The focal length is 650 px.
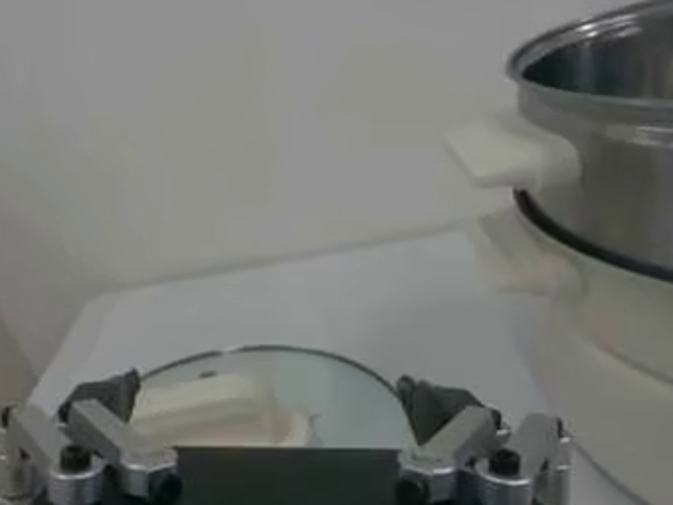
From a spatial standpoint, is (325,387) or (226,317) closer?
(325,387)

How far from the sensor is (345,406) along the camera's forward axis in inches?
18.38

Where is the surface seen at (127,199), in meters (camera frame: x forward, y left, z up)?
(0.668, 0.222, 0.057)

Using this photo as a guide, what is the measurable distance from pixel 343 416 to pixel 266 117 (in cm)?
31.5

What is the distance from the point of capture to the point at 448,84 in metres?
0.637

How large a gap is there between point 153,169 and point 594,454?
0.474 m

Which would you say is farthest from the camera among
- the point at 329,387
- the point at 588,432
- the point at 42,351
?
the point at 42,351

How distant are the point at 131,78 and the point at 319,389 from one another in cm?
35.5

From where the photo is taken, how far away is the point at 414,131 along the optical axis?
0.655 metres

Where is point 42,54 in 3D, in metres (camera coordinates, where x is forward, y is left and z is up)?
(0.601, 0.290, 0.195)

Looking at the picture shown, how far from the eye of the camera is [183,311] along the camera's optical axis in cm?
63.9

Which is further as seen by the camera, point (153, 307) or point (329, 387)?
point (153, 307)

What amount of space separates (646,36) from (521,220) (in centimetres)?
16.8

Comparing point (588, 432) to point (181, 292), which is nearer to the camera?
point (588, 432)

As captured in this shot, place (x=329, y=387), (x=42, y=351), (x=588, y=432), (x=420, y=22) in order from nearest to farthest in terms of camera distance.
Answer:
(x=588, y=432) < (x=329, y=387) < (x=420, y=22) < (x=42, y=351)

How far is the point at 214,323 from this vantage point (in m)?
0.604

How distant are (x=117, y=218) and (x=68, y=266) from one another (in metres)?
0.086

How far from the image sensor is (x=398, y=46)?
62.0 centimetres

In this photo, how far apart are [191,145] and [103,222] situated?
13.3 cm

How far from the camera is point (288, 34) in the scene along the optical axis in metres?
0.609

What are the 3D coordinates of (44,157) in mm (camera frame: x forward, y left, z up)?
(645, 306, 99)

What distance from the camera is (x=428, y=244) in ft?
2.201

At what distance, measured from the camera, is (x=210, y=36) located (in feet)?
1.986
